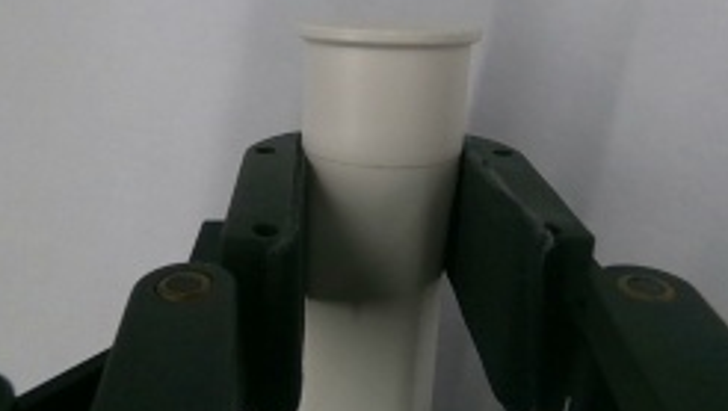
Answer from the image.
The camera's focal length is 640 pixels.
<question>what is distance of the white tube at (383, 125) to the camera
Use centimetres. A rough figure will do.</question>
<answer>Roughly 9 centimetres.</answer>
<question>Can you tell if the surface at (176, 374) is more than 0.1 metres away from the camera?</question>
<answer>Nope.</answer>
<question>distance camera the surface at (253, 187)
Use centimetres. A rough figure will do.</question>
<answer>Roughly 9 centimetres.</answer>
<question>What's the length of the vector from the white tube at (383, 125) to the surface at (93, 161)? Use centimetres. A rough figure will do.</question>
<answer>Roughly 11 centimetres.</answer>
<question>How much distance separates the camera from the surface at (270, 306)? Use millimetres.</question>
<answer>Roughly 77 millimetres.</answer>
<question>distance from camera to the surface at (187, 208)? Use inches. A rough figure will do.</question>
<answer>Roughly 6 inches.</answer>
